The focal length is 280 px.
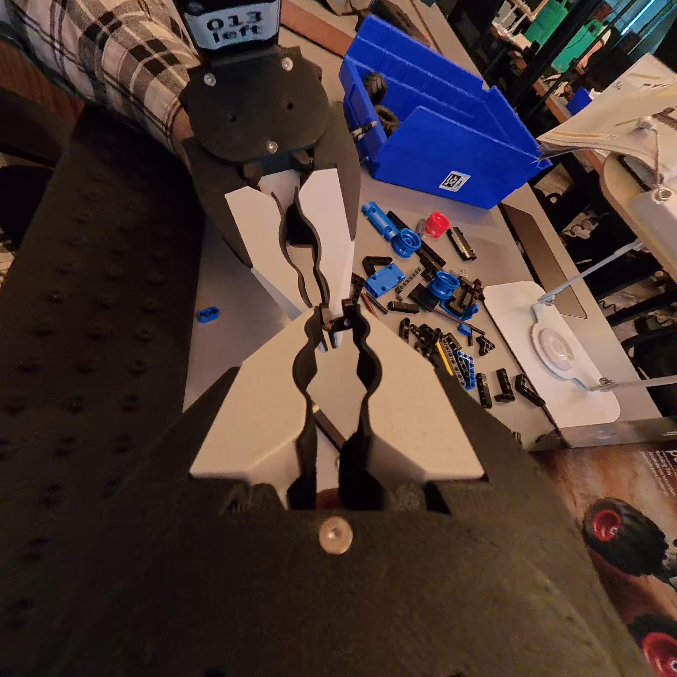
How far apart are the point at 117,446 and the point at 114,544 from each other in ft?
0.423

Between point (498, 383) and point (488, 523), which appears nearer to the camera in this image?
point (488, 523)

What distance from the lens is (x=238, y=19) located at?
122 mm

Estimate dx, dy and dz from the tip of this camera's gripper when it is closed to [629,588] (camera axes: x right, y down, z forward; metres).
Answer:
(0.230, 0.213, 0.073)

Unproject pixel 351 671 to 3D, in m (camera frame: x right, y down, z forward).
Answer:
(0.002, 0.043, 0.036)

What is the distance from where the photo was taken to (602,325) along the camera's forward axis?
1.670 ft

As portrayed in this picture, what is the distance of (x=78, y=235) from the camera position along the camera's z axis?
0.623ft

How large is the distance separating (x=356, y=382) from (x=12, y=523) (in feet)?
0.685

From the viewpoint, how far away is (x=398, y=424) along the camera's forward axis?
0.074 meters

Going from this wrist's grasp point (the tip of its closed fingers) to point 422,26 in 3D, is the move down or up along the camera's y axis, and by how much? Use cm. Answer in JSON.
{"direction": "up", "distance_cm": 87.3}

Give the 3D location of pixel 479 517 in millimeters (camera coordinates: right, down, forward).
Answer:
(27, 35, 56)

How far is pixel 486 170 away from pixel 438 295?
0.248m

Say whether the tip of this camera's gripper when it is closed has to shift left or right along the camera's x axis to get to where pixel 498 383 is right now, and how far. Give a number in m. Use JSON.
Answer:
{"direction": "right", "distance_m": 0.185}

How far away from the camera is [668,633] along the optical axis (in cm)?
20.8

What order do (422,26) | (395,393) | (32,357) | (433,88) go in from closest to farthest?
(395,393)
(32,357)
(433,88)
(422,26)

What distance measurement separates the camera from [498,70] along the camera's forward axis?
2.070 meters

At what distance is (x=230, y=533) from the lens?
4.9 cm

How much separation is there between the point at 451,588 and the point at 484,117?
713 mm

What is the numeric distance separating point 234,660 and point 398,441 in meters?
0.046

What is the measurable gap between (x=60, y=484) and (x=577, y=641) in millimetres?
196

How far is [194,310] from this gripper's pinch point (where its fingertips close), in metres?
0.128

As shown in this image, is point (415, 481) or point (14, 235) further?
point (14, 235)

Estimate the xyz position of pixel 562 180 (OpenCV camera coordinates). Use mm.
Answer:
(2475, -1744, 3132)

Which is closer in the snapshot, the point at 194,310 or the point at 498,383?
the point at 194,310

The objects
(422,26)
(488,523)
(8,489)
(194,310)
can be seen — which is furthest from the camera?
(422,26)

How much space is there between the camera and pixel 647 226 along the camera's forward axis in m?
0.269

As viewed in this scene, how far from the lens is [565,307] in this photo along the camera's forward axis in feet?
1.573
